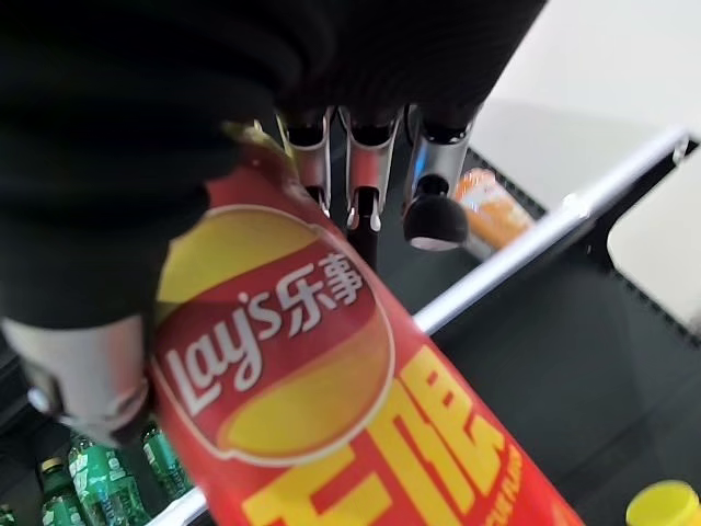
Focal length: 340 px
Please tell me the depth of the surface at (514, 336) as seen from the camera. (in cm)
about 50.0 centimeters

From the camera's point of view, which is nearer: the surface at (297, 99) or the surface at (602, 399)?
the surface at (297, 99)

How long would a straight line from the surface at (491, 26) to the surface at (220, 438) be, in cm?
about 9.0 centimeters

